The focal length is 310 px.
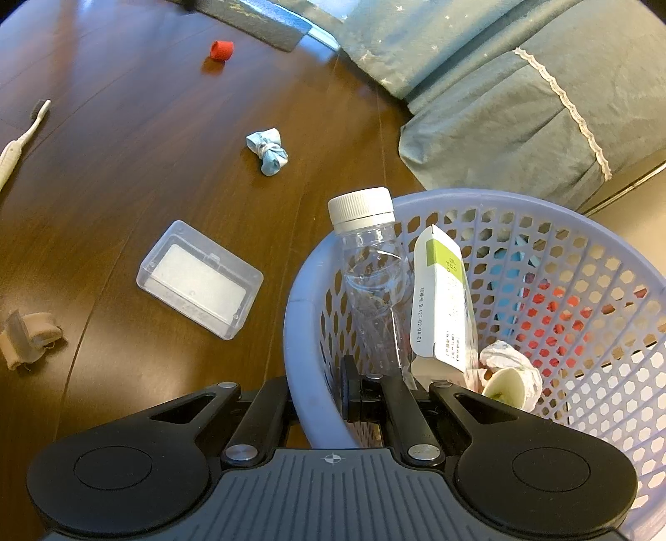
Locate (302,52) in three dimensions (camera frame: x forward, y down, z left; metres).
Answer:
(0.582, -0.620, 0.052)

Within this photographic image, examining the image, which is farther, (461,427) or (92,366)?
(92,366)

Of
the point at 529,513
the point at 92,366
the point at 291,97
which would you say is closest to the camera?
the point at 529,513

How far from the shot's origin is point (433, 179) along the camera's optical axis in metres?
0.544

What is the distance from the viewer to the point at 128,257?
188 millimetres

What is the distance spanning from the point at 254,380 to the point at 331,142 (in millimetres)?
372

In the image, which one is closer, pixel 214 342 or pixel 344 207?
pixel 344 207

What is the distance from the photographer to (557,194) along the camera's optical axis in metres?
0.415

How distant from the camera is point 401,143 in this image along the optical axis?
0.568m

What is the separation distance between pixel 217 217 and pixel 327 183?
0.550ft

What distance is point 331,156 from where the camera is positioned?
1.322ft

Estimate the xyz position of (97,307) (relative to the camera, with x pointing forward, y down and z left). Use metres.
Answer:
(0.162, 0.003, 0.148)

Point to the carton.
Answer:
[441, 299]

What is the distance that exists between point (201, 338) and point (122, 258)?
8.3cm

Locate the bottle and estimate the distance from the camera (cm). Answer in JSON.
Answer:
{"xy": [374, 282], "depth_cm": 11.6}

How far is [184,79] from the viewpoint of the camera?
30.3 cm

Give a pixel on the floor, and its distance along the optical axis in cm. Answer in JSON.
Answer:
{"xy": [125, 137], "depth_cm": 22.1}

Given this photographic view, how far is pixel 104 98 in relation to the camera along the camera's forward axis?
22.0cm

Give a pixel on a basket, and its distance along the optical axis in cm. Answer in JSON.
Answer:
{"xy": [582, 232], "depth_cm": 13.0}

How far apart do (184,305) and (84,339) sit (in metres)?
0.076

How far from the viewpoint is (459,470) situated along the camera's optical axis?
0.165 feet

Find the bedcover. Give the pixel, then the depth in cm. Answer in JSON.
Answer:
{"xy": [500, 103], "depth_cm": 39.4}

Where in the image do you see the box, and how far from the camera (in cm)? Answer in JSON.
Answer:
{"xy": [199, 278], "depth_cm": 21.6}
